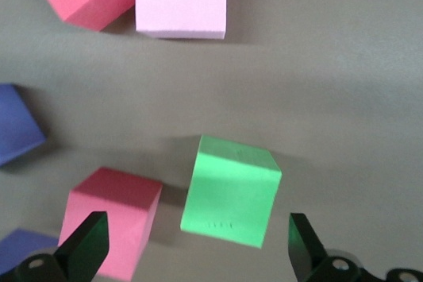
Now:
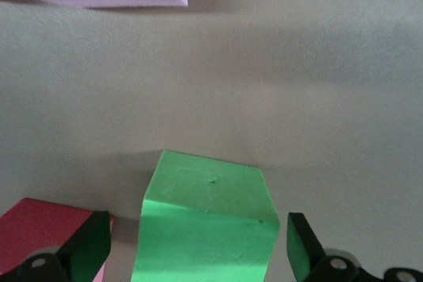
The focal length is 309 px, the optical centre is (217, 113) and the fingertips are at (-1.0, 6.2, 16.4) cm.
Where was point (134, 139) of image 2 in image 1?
[182, 127]
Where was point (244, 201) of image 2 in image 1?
[259, 162]
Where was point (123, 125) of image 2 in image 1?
[175, 117]
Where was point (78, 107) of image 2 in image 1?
[146, 104]
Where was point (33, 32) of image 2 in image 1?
[122, 53]
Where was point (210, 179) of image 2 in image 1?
[236, 150]
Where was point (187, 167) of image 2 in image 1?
[220, 143]
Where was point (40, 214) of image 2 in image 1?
[115, 175]
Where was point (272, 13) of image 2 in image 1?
[278, 45]
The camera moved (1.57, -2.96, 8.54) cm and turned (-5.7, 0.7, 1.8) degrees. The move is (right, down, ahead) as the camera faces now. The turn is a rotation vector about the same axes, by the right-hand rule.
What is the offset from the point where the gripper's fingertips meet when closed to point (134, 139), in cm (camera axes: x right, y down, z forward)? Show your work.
Match in image 1: (182, 127)
Lens distortion: small
With the camera's turn undone = (182, 127) rotated by (5.7, -0.7, -1.8) degrees = (178, 97)
Disparity in x = 178 - 134 = 44 px
Pixels from centre = 178 - 217 = -39 px
Depth = (focal length · move right - pixels from centre · move ahead) / disparity = (309 · 1.57 - (-39) · 8.54) / 44 = (485.13 - (-333.06)) / 44 = 818.19 / 44 = 18.6 cm
Right of the camera = (x - centre x) · depth / focal length = (134 - 217) · 18.6 / 309 = -5.0 cm
Down from the camera = (y - centre y) · depth / focal length = (139 - 113) · 18.6 / 309 = 1.6 cm
From the fingertips = (right, down, depth) - fingertips = (-5.0, 1.6, 18.6) - (-1.0, 6.2, 16.4) = (-4.0, -4.6, 2.2) cm
Between the fingers? no
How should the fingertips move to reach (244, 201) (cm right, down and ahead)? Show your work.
Match in image 1: (259, 162)
Lens distortion: small
With the camera's turn undone = (259, 162) rotated by (5.7, -0.7, -1.8) degrees = (256, 130)
Disparity in y = 130 - 201 = -71 px
Pixels from centre = 130 - 113 = 17 px
Depth = (focal length · move down - pixels from centre · move ahead) / disparity = (309 · (-2.96) - 17 · 8.54) / (-71) = (-914.64 - 145.18) / (-71) = -1059.82 / (-71) = 14.9 cm
Right of the camera = (x - centre x) · depth / focal length = (244 - 217) · 14.9 / 309 = 1.3 cm
Down from the camera = (y - centre y) · depth / focal length = (201 - 113) · 14.9 / 309 = 4.2 cm
From the fingertips = (right, down, depth) - fingertips = (1.3, 4.2, 14.9) - (-1.0, 6.2, 16.4) = (2.3, -2.0, -1.5) cm
Between the fingers? no
